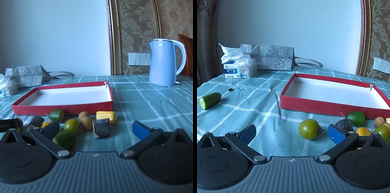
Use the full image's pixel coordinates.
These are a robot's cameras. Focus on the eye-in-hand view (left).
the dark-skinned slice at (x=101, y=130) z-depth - 195 millimeters.
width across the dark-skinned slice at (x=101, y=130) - 32 millimeters.
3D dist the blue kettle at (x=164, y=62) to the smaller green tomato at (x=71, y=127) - 493 millimeters.
